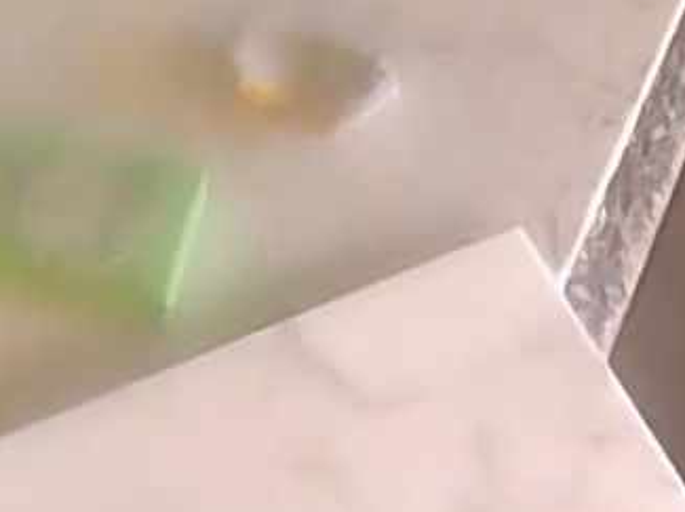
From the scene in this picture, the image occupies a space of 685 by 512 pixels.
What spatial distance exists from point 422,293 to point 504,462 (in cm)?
7.0

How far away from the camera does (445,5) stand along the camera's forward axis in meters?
0.60

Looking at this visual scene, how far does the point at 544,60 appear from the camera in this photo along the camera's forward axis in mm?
603

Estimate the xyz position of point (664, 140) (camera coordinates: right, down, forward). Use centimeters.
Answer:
(14.0, -5.0, 59.9)

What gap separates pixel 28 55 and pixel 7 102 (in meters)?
0.03

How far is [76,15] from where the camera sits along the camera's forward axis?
0.57 metres

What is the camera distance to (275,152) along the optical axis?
0.55 meters

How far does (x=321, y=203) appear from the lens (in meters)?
0.54

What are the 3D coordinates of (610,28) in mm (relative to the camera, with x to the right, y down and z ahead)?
(121, -103, 623)

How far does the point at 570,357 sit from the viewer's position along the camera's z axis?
52.1 cm

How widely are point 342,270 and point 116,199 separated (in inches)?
3.59

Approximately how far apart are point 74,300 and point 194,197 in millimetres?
61

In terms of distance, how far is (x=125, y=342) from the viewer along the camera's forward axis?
0.51 meters

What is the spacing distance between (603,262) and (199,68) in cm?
18.3

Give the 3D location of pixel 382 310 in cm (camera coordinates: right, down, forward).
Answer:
(1.5, 2.0, 51.5)

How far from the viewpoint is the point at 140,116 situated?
0.54 metres

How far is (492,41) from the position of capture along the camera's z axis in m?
0.60

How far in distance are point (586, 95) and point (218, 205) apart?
0.18 metres
